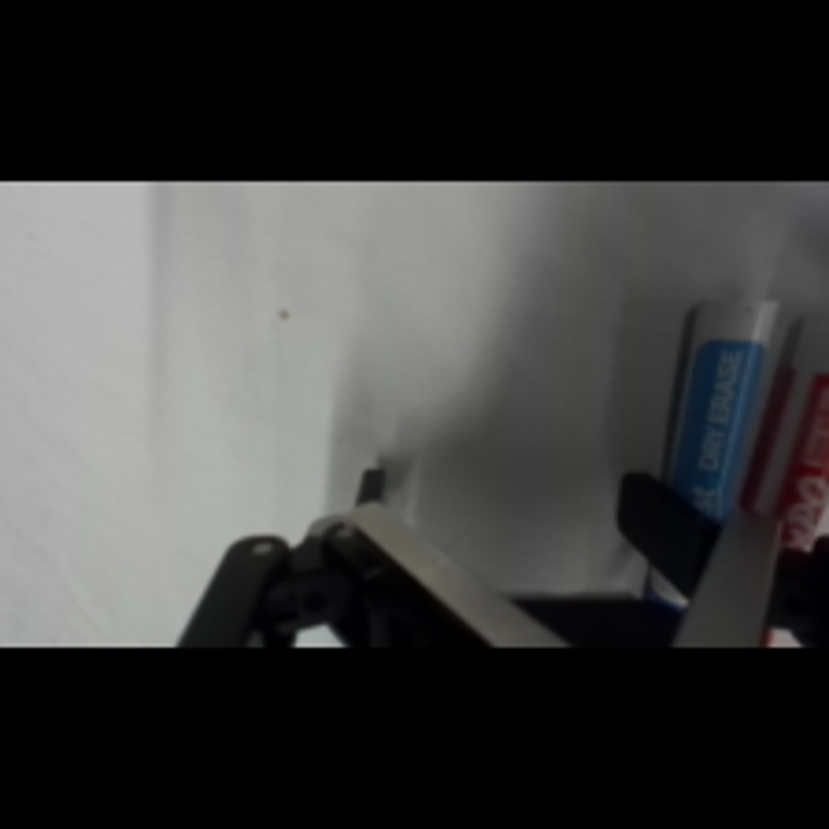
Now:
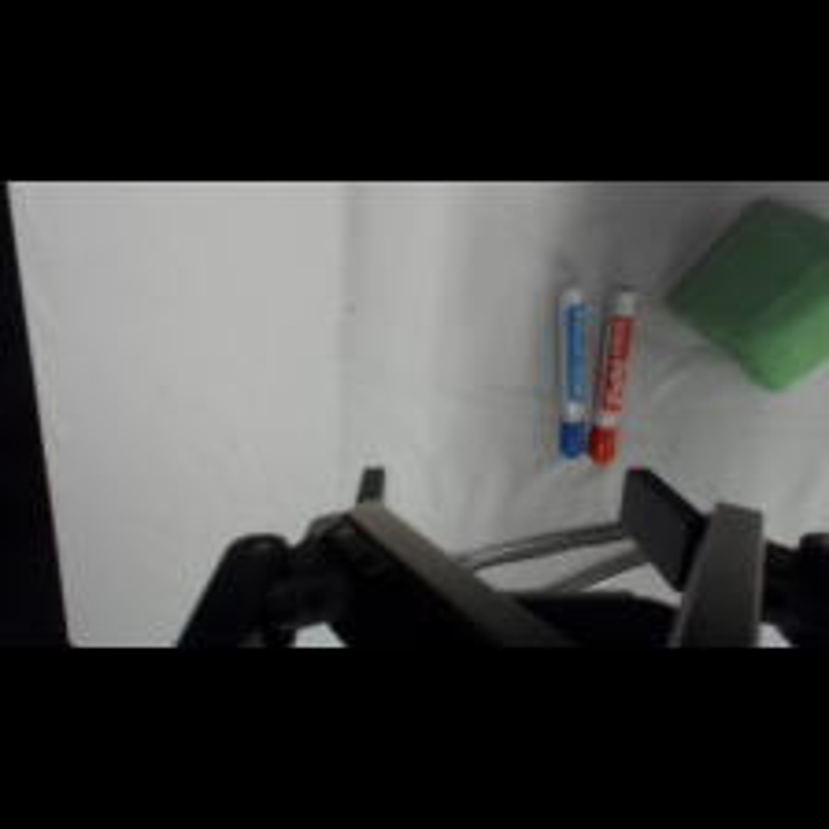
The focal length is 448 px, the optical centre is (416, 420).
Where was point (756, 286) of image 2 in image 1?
out of view
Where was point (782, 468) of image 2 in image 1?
out of view
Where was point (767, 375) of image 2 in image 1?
out of view
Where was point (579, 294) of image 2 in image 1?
out of view
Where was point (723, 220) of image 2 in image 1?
out of view
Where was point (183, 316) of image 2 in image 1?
out of view
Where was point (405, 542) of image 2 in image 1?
on the gripper
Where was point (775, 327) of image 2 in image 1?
out of view
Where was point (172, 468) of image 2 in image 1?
out of view
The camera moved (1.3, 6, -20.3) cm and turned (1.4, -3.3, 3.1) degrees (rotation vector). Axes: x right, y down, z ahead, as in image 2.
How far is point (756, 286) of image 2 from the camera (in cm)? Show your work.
Match in image 1: out of view, so can't triangulate
Depth ≈ 26.5 cm
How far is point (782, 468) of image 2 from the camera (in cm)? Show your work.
Match in image 1: out of view, so can't triangulate
Depth ≈ 31.1 cm
